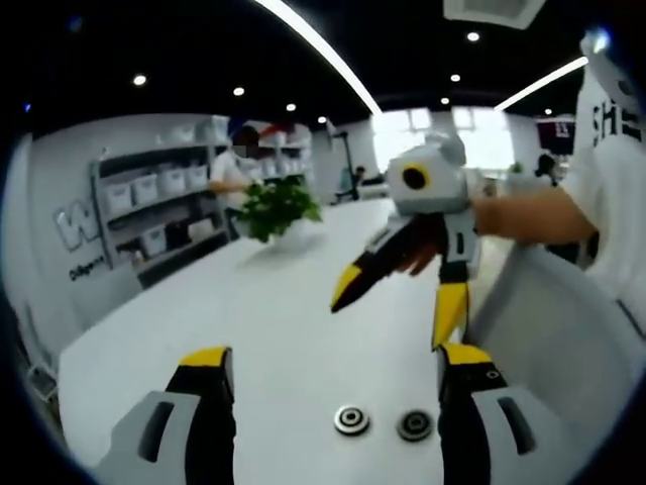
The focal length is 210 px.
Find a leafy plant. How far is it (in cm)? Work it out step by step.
Pixel: (275, 206)
Edge pixels: (240, 221), (309, 194)
Apparent size = √((309 - 240)² + (221 - 194)²) = 74 px
Actual size ≈ 30.3 cm
Distance = focal length × actual size / apparent size = 210 × 30.3 / 74 = 86.0 cm
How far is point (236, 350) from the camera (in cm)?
36.7
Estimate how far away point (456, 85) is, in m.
2.845
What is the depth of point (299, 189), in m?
0.851
